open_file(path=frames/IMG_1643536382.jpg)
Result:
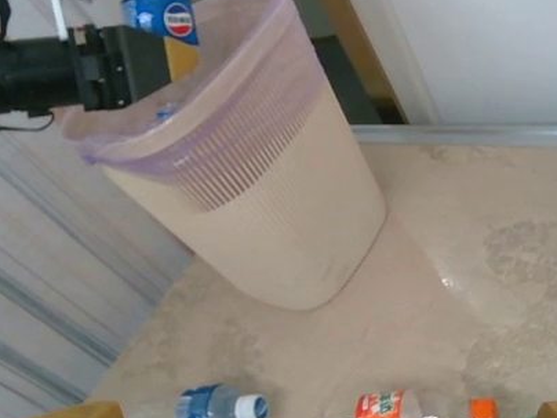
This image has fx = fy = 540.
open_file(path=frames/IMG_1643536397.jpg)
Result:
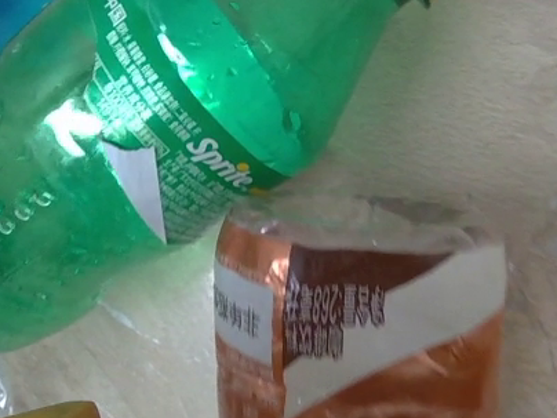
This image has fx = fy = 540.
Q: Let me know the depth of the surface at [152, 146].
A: ~10.4 cm
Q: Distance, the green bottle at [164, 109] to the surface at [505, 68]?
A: ~8.4 cm
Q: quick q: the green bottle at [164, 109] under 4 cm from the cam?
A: nope
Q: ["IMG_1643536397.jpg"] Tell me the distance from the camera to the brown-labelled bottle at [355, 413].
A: ~8.4 cm
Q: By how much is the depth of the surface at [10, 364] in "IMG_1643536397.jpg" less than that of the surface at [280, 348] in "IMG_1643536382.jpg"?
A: 44.3 cm
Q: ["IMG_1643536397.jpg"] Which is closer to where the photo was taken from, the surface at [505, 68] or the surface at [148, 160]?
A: the surface at [148, 160]
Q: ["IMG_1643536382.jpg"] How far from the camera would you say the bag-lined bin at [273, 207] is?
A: ~54.5 cm
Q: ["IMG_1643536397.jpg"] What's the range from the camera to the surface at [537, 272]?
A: ~13.0 cm
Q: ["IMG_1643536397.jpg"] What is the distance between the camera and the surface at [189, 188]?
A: ~11.1 cm
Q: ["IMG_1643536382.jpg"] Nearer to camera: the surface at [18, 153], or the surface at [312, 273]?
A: the surface at [312, 273]
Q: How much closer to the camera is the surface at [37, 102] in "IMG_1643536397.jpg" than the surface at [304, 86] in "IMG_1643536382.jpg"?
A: 42.8 cm
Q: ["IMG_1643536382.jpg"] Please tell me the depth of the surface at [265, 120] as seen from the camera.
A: ~50.5 cm
